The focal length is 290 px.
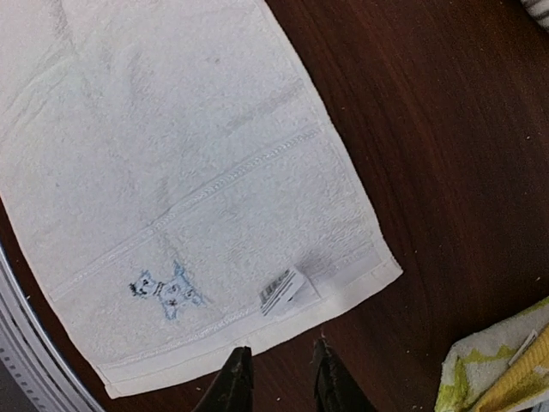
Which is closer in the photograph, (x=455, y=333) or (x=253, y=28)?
(x=253, y=28)

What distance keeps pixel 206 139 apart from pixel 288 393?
0.17 metres

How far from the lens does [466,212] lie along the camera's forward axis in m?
0.15

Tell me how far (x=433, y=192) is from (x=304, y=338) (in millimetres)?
116

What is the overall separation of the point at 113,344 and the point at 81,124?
0.518 ft

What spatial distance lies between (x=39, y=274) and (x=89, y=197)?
9.2 cm

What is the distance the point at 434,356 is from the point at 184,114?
0.23 meters

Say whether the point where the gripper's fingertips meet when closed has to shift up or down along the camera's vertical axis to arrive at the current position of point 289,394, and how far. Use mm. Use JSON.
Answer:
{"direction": "down", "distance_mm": 78}

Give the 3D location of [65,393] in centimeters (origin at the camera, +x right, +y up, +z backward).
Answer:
(-21.1, -18.7, -19.0)

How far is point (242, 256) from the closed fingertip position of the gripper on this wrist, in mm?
76

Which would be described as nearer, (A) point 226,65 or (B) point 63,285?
(A) point 226,65

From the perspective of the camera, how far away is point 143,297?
0.550ft

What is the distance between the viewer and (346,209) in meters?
0.15

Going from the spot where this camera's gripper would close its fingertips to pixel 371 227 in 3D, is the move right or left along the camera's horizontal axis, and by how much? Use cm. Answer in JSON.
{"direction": "right", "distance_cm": 4.9}

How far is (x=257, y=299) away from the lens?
0.16m

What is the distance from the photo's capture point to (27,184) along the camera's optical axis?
162mm

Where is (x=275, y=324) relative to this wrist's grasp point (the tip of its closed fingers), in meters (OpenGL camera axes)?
(-0.003, -0.017, -0.073)

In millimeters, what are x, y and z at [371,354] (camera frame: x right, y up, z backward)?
(61, -98, -166)

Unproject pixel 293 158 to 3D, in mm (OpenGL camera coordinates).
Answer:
(8, 24, -151)

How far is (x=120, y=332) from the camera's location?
173mm

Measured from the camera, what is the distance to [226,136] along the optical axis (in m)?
0.15

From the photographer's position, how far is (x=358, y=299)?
161 mm

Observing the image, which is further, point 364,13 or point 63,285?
point 63,285

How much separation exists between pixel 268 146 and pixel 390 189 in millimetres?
70

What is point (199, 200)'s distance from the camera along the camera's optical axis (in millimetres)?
157
